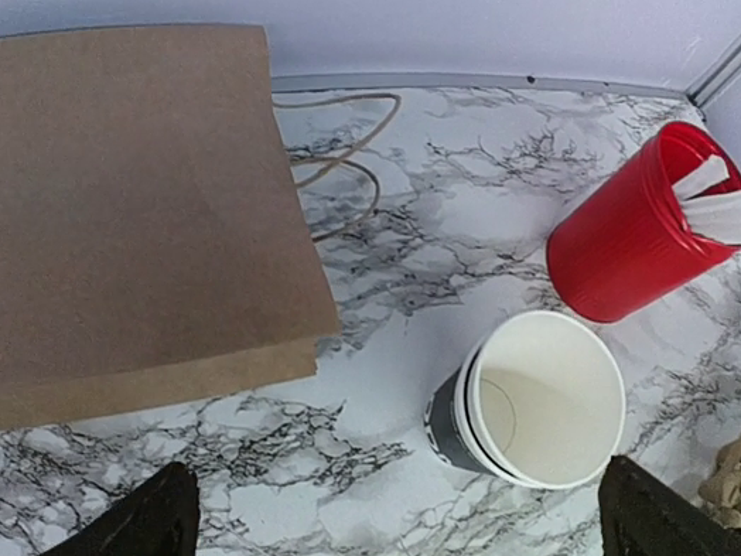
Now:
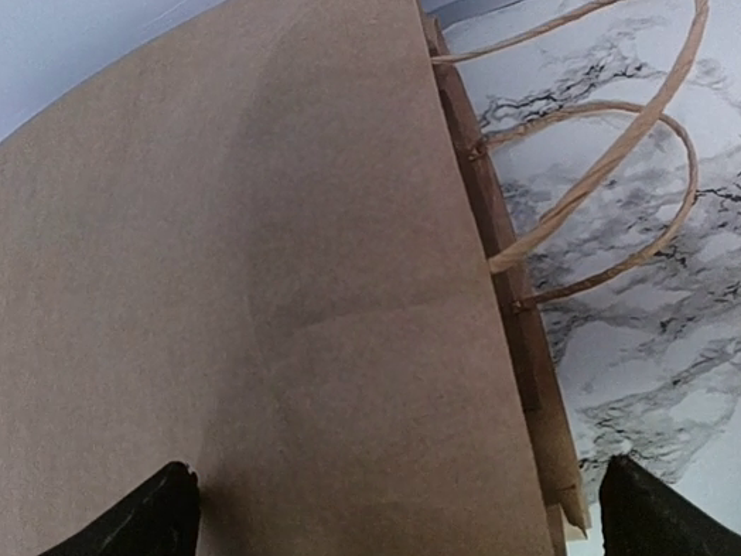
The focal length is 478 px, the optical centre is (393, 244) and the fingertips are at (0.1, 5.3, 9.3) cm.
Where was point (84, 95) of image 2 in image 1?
[25, 46]
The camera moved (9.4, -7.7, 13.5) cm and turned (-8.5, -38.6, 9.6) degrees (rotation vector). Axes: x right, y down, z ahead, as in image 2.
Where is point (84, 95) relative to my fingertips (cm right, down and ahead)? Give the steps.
Match in image 1: (25, 46)
Lens distortion: too large to triangulate
Depth ≈ 20.7 cm
Right of the camera ≈ -16.3 cm
Down from the camera ≈ -7.8 cm
Offset = (right, down, depth) − fingertips = (-16.3, -7.8, 20.7) − (0.1, 5.3, 9.3) = (-16.4, -13.1, 11.4) cm
Would the fingertips close on that exact spot? no
